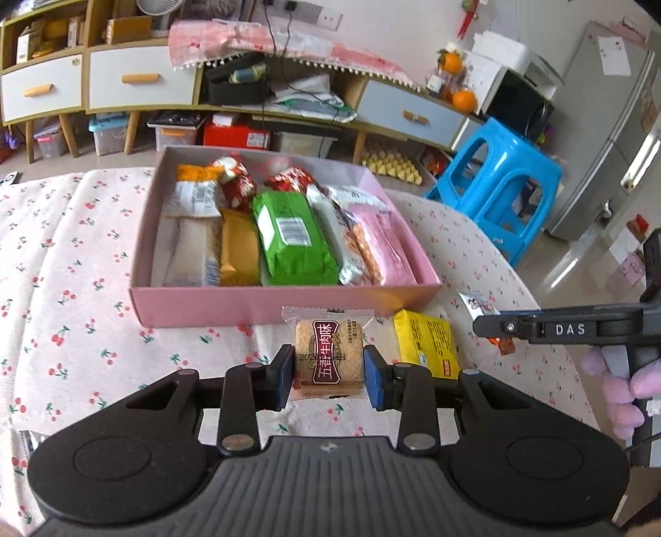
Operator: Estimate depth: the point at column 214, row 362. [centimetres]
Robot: Approx. 19.4 centimetres.
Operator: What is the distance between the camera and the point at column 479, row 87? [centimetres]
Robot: Approx. 95.1 centimetres.
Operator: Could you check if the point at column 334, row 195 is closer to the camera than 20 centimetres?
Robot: No.
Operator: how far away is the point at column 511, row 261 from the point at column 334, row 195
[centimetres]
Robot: Approx. 93.8 centimetres.
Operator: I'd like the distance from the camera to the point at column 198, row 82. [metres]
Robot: Approx. 0.715 metres.
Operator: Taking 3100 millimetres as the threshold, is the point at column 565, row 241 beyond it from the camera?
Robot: No.
